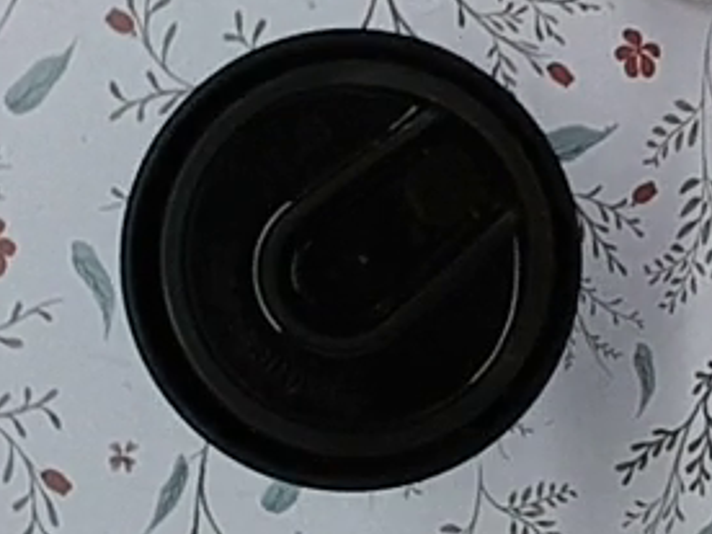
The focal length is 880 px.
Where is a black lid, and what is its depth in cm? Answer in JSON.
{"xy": [354, 236], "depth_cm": 15.6}
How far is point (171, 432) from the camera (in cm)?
27.4
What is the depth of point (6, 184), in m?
0.267
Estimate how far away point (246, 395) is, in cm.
15.3
